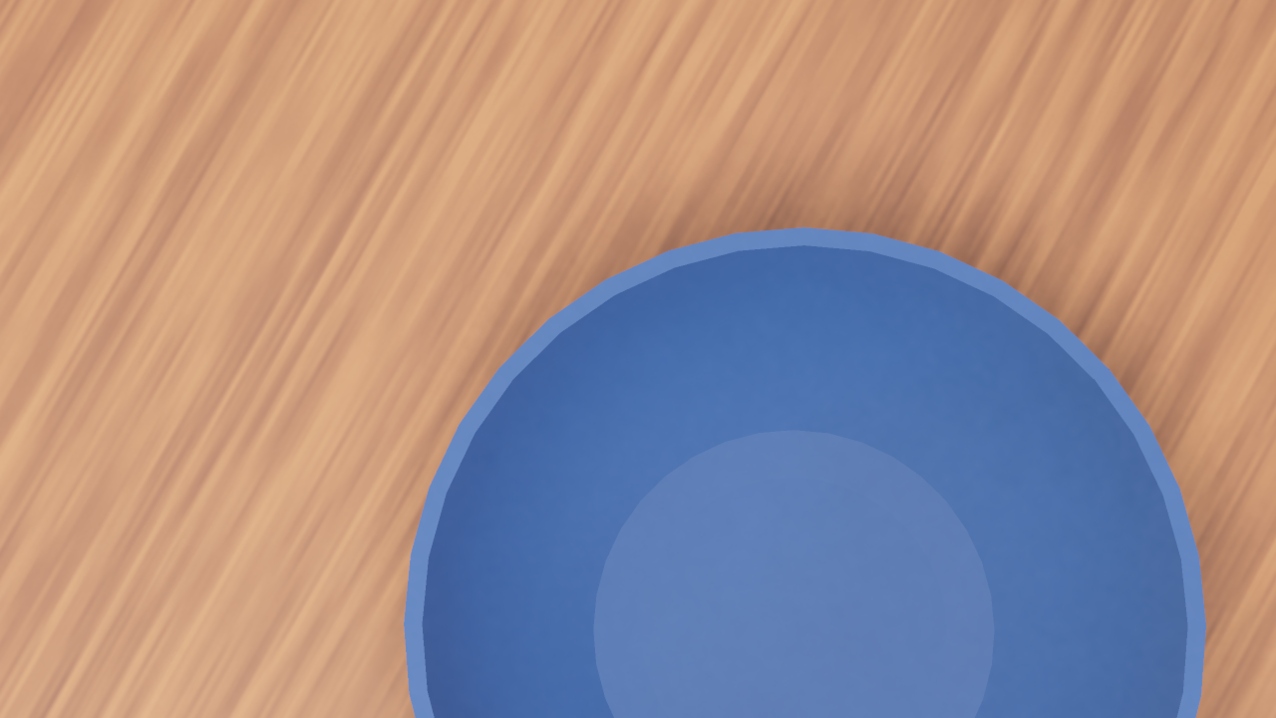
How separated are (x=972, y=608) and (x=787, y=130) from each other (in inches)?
3.59

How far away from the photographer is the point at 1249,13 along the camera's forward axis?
587 mm

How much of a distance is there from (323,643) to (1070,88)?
0.17 meters

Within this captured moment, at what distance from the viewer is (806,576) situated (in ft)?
1.88

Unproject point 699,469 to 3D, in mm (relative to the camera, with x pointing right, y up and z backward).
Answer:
(11, -19, -573)

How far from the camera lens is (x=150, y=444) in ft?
1.90

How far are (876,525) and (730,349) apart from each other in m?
0.04

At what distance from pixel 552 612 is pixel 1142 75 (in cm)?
14.3

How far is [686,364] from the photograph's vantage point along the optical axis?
0.56 meters

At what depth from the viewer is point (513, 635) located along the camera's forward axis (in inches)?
21.99

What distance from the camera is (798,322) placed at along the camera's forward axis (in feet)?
1.84

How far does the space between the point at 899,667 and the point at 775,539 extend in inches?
1.22

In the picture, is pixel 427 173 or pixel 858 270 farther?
pixel 427 173

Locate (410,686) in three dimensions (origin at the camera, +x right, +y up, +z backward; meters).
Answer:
(-0.037, -0.053, -0.533)

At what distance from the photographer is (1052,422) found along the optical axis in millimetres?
554

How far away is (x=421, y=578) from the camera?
21.06 inches

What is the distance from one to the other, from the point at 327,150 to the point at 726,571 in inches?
4.07

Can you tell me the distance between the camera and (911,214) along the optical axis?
583 millimetres

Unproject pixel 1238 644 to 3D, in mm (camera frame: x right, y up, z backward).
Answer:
(106, -50, -575)
